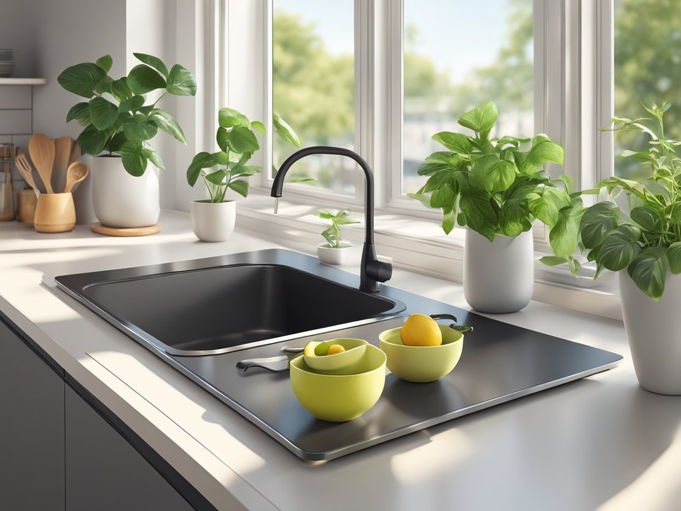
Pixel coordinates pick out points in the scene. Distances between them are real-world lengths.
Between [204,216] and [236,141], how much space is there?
244 millimetres

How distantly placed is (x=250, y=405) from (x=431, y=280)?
865 millimetres

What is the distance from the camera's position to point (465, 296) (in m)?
1.43

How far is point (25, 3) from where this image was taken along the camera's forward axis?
9.75 ft

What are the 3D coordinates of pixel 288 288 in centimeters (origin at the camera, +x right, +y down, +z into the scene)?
(-13, 8, 181)

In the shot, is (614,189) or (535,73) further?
(535,73)

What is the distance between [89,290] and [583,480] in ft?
3.73

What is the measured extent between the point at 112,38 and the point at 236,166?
826 millimetres

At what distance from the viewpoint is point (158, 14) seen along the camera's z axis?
2.63 meters

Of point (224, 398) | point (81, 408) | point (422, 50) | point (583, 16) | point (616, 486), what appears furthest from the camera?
point (422, 50)

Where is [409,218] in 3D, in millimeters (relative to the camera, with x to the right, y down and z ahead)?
(195, -103, 2090)

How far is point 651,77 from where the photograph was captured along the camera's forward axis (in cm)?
145

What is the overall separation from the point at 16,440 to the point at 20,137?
179 centimetres

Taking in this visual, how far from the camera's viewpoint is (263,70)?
8.87 ft

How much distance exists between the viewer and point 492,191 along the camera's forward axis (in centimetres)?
126

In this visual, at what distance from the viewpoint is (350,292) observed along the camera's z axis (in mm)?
1591

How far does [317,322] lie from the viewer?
1.70m

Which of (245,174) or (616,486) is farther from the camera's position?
(245,174)

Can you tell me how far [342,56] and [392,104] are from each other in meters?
0.31

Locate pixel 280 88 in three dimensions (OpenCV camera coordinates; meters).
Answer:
(-0.22, -0.60, 2.64)

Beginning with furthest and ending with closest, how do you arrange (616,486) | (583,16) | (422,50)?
(422,50) → (583,16) → (616,486)

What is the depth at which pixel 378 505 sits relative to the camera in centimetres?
72

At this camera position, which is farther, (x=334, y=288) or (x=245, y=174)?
(x=245, y=174)
